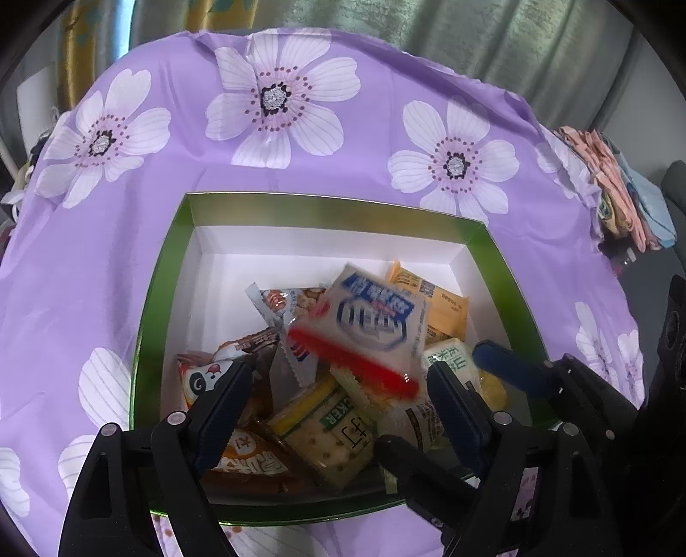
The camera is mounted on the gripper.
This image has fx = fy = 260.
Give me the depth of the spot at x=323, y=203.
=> around 18.7 cm
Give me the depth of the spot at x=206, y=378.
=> around 11.8 cm
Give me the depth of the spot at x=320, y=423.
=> around 12.4 cm
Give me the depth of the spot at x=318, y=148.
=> around 33.8 cm
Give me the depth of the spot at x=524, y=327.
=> around 17.8 cm
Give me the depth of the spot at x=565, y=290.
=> around 32.6 cm
